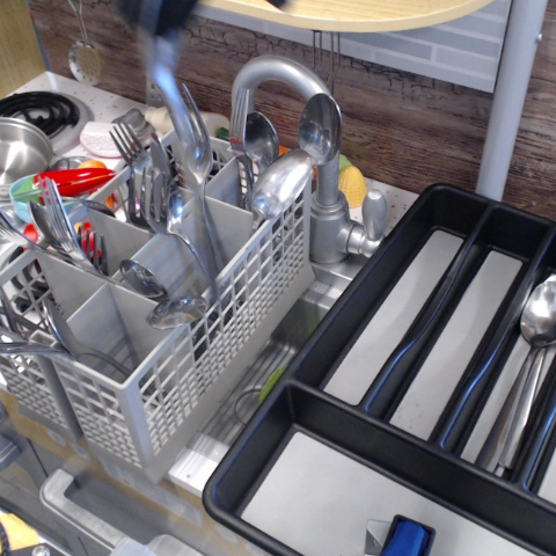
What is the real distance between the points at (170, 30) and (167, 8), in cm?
0.9
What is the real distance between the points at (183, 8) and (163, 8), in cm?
0.9
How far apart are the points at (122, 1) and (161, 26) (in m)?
0.018
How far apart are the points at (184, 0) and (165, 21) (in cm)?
1.3
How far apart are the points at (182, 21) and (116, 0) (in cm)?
2.8
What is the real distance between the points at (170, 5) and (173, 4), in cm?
0.1
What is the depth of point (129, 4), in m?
0.289
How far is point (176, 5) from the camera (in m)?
0.279
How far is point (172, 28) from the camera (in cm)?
28.5
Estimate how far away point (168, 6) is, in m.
0.280
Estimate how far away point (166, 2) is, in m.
0.280
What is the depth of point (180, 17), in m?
0.282
